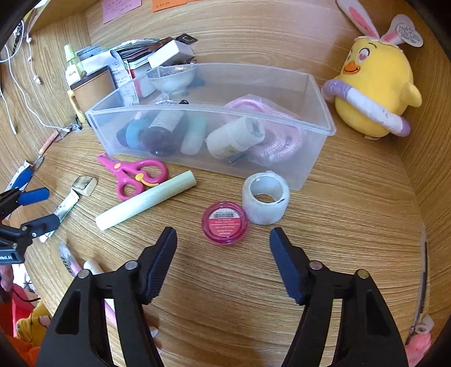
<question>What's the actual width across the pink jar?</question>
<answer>1.4 inches.</answer>
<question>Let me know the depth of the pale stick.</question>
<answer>5.8 inches.</answer>
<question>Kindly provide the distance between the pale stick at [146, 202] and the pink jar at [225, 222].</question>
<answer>2.9 inches.</answer>
